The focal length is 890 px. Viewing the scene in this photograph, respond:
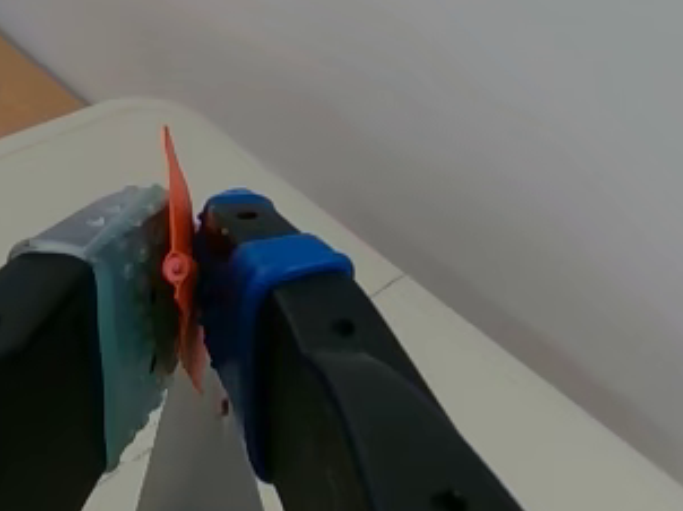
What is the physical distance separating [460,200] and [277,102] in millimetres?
208

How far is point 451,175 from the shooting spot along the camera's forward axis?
29.50 inches

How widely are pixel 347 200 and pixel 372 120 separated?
0.091 metres

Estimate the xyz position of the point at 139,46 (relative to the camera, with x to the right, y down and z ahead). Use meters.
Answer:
(-0.219, -0.226, 0.933)

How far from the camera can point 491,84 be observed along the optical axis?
0.687m

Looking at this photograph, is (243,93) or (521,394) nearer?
(521,394)

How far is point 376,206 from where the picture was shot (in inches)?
32.23

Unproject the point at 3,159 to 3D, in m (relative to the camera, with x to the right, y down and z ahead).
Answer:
(-0.241, -0.068, 0.613)

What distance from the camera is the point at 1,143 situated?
62.2 centimetres

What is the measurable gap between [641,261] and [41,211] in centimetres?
43.3

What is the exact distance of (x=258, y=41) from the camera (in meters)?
0.821

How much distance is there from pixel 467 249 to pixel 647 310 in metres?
0.157

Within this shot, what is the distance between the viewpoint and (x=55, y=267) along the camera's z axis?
0.099 meters

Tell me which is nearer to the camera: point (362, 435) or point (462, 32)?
point (362, 435)

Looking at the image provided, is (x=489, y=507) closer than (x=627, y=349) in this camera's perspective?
Yes

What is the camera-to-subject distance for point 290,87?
2.693 feet

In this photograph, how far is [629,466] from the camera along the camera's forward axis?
0.556m

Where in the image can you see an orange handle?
(179,258)
